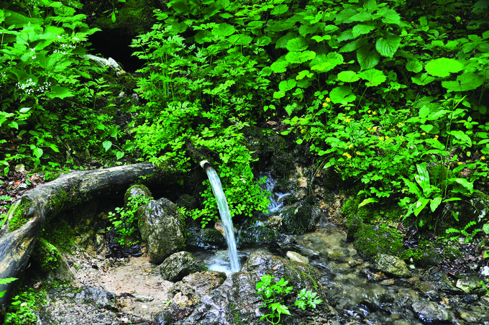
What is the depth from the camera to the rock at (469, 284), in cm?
359.6
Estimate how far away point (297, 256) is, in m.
4.44
